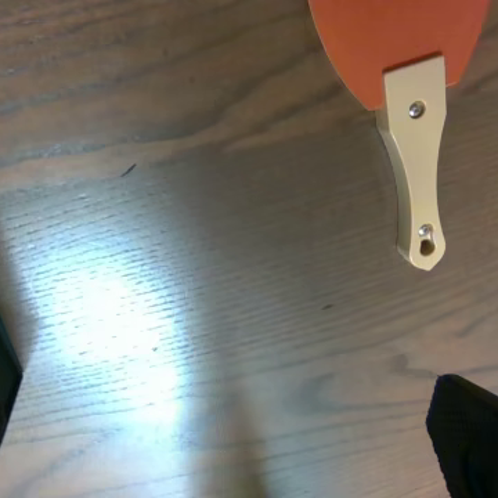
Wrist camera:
**Question:** to point at the orange scraper near (399, 42) how must the gripper move in left right and up down
In inches, please.
**Answer:** Go 3.7 inches right and 2.8 inches up.

**Question:** 5 inches forward along the gripper axis — would that still leave it short of the orange scraper near (399, 42)? (Y/N)
**Answer:** Y

